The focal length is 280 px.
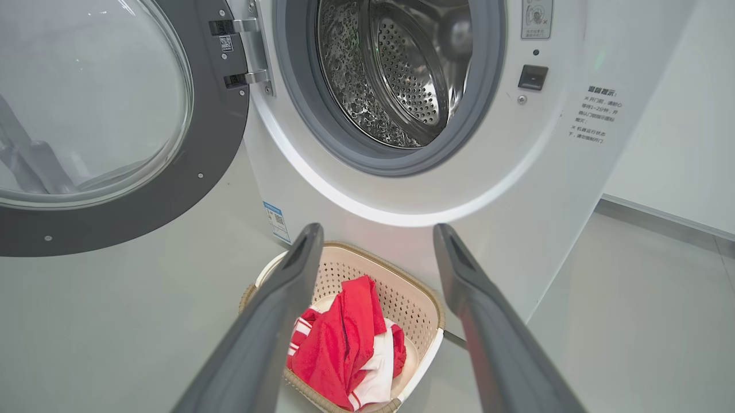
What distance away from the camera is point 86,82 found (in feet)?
0.958

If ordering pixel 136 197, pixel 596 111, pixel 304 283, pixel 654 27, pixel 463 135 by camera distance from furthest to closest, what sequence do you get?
pixel 136 197
pixel 463 135
pixel 596 111
pixel 654 27
pixel 304 283

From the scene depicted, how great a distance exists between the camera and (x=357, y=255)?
1.647 ft

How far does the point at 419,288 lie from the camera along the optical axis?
0.442 metres

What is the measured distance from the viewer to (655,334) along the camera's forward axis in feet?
1.666

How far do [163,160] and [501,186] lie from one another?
0.427 meters

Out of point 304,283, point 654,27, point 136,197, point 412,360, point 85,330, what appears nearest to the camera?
point 304,283

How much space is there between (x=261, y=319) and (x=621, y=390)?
64.3cm

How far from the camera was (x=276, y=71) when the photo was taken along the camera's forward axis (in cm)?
42.6

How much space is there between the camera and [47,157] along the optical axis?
0.940 ft

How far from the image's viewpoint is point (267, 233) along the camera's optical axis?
0.737 m

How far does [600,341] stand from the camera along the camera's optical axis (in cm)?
50.3

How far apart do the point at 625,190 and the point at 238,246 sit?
1.020 m

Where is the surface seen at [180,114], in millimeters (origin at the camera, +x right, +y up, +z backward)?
(-241, 120, -369)

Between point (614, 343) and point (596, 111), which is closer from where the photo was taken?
point (596, 111)

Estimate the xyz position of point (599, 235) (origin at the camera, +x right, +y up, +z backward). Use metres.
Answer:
(0.619, -0.079, -0.723)

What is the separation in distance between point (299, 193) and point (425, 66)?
404mm

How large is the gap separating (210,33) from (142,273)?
1.877 ft

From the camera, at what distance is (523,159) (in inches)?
11.05

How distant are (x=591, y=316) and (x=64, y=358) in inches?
39.38

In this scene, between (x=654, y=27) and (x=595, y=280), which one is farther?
(x=595, y=280)

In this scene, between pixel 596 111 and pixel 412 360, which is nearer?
pixel 596 111

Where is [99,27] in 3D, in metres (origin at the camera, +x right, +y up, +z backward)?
(-0.276, 0.187, -0.281)
